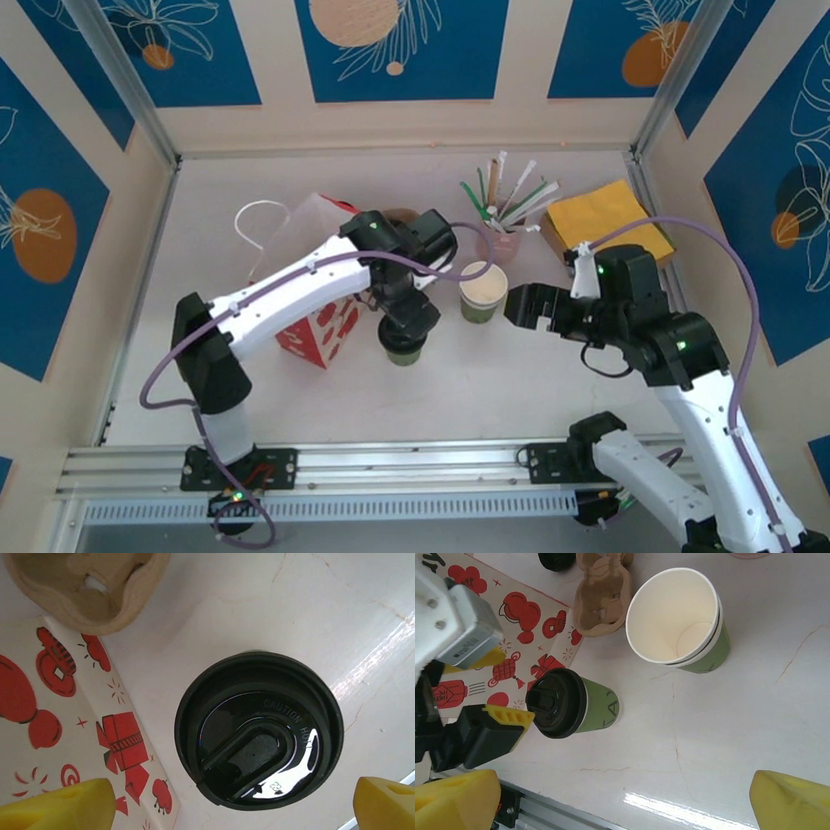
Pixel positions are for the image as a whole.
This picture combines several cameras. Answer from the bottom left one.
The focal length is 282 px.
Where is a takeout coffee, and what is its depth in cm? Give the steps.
Position in the image: (259, 726)
Opposite edges: (184, 767), (332, 694)
Size in pixels = sqrt((332 - 184)^2 + (767 - 694)^2) = 165 px
Physical size: about 8.5 cm
Distance from the camera = focal length * physical size / size in pixels = 282 * 8.5 / 165 = 14.5 cm
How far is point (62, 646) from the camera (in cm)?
20.0
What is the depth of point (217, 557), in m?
0.23
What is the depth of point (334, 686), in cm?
24.8
